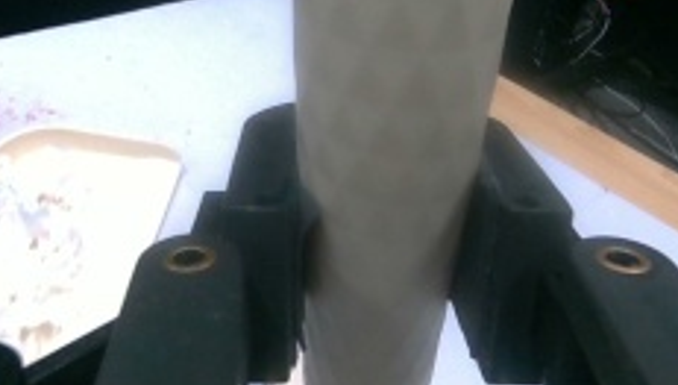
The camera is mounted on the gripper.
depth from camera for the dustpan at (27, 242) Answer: about 34 centimetres
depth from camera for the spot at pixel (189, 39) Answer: about 54 centimetres
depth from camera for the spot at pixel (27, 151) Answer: about 39 centimetres
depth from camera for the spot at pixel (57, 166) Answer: about 39 centimetres
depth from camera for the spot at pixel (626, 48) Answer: about 196 centimetres
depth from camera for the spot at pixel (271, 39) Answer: about 56 centimetres
